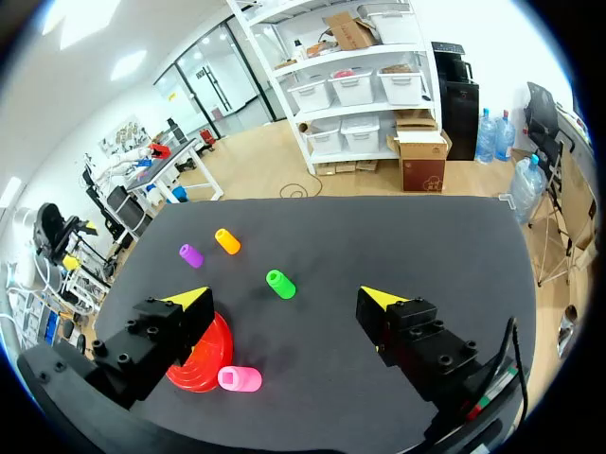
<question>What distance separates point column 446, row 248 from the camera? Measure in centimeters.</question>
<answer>Roughly 24 cm.</answer>
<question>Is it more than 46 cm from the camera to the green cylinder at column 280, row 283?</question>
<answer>No.</answer>
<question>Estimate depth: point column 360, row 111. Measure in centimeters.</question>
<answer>Roughly 128 cm.</answer>
